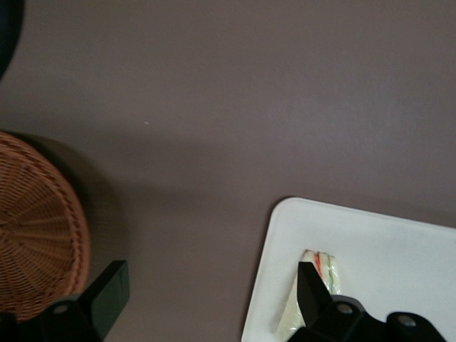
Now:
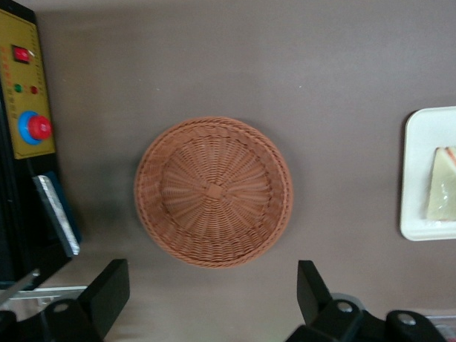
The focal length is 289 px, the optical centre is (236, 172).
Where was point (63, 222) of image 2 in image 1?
out of view
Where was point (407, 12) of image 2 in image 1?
[303, 69]
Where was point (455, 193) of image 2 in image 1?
hidden
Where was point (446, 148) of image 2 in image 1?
[317, 254]
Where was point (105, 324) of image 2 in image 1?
on the gripper
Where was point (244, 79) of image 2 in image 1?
[72, 90]
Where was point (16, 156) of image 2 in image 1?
out of view
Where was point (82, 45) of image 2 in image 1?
out of view
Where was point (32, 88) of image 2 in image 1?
out of view
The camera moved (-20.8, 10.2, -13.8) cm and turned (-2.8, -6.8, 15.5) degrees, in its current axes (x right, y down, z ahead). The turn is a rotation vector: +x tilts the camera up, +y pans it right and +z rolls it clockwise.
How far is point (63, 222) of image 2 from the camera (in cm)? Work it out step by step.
In image 1: out of view, so can't triangulate
Depth ≈ 50.0 cm
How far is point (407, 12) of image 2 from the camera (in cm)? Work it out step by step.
In image 1: (303, 69)
Lens distortion: small
Corrected for the turn = (303, 69) rotated by (2.8, 6.8, -15.5) degrees = (308, 30)
Shift in x = 308 - 407 = -99 px
Pixels from centre = 308 - 236 = 72 px
Depth = (focal length · move right - pixels from centre · move ahead) / shift = (289 · (-20.8) - 72 · (-13.8)) / (-99) = (-6011.2 - (-993.6)) / (-99) = -5017.6 / (-99) = 50.7 cm
